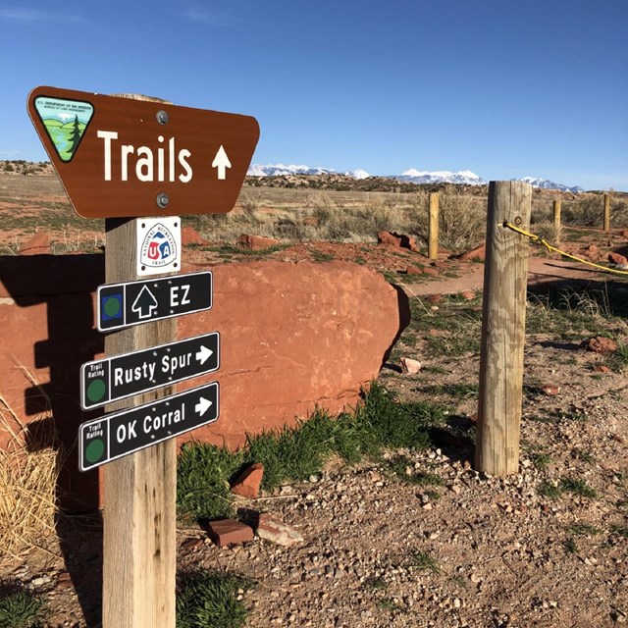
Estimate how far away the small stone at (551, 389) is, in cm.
569.1
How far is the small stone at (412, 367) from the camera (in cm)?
633.6
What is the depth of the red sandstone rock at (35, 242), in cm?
759.8
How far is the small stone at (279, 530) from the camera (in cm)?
347.1
